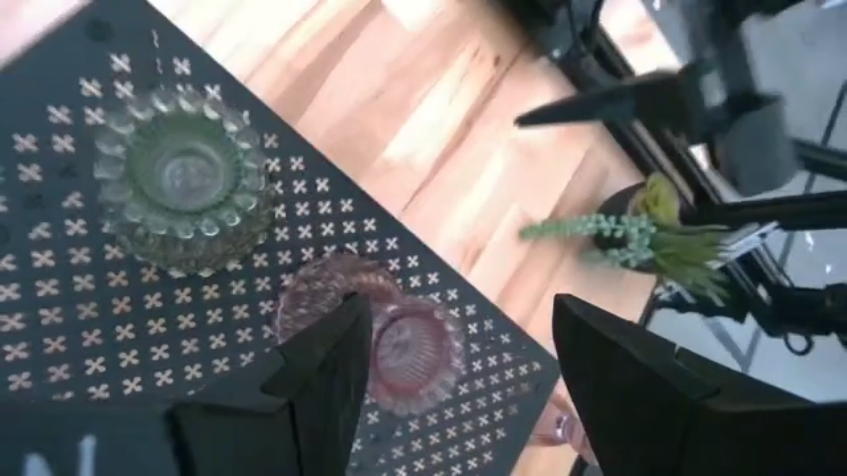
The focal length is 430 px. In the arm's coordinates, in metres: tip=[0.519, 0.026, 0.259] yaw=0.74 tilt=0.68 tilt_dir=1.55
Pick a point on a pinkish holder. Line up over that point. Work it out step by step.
Pinkish holder: pixel (399, 343)
Spot straight below the gripper: (399, 312)
Offset right in the picture ≈ 0.001 m
Offset up in the picture ≈ -0.011 m
Picture right, in the arm's axes = (cos(yaw), sin(yaw)) = (cos(0.74), sin(0.74)) = (0.738, 0.674)
Picture up, in the arm's axes = (-sin(yaw), cos(yaw)) = (-0.674, 0.738)
Move = offset right * picture right + offset up * picture up = 0.001 * (0.738, 0.674) + (-0.011) * (-0.674, 0.738) = (0.008, -0.007) m
New position = tip + move = (0.519, 0.026) + (0.008, -0.007) = (0.527, 0.019) m
Length of the move = sqrt(0.008^2 + (-0.007)^2) = 0.011 m
Lined up to begin with (within 0.02 m)? 0.011 < 0.02, so yes
